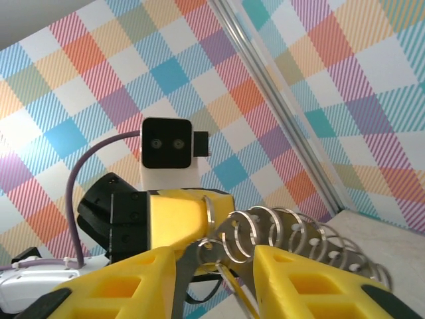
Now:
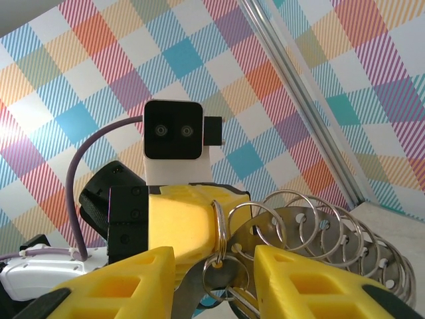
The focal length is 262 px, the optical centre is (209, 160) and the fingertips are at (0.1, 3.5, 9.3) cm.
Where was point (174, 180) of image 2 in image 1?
[168, 186]
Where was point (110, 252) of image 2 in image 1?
[112, 250]
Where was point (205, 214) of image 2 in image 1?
[198, 208]
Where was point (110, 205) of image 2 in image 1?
[113, 209]
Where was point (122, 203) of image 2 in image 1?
[122, 207]
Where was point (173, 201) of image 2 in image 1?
[172, 198]
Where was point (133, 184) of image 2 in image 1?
[131, 191]
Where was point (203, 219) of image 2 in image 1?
[197, 213]
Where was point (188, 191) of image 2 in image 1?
[182, 192]
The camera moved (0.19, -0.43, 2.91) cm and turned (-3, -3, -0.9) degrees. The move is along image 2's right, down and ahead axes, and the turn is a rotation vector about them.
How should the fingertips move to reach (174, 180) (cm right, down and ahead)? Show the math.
In image 1: (168, 186)
Lens distortion: small
With the camera's turn undone = (168, 186) rotated by (3, 3, 0.9) degrees = (182, 172)
Shift in x = 182 - 174 = 8 px, too small to triangulate
Depth by eye ≈ 18.3 cm
Right of the camera = (x - centre x) × depth / focal length = (174 - 209) × 18.3 / 262 = -2.4 cm
Down from the camera = (y - centre y) × depth / focal length = (180 - 160) × 18.3 / 262 = 1.4 cm
Offset = (right, down, depth) - fingertips = (-2.4, 1.4, 18.3) - (0.1, 3.5, 9.3) = (-2.5, -2.1, 9.0) cm
Between the fingers? no
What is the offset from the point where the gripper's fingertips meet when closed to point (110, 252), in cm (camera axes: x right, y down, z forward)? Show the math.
In image 1: (112, 250)
Lens distortion: small
With the camera's turn undone = (112, 250) rotated by (3, 3, 0.9) degrees = (127, 232)
Shift in y = 232 - 252 = -20 px
Pixels from centre = 232 - 160 = 72 px
Depth = (focal length × move down - pixels from centre × move ahead) / shift = (262 × (-0.43) - 72 × 2.91) / (-20) = (-112.66 - 209.52) / (-20) = -322.18 / (-20) = 16.1 cm
Right of the camera = (x - centre x) × depth / focal length = (110 - 209) × 16.1 / 262 = -6.1 cm
Down from the camera = (y - centre y) × depth / focal length = (252 - 160) × 16.1 / 262 = 5.7 cm
Offset = (right, down, depth) - fingertips = (-6.1, 5.7, 16.1) - (0.1, 3.5, 9.3) = (-6.2, 2.2, 6.8) cm
Between the fingers? no
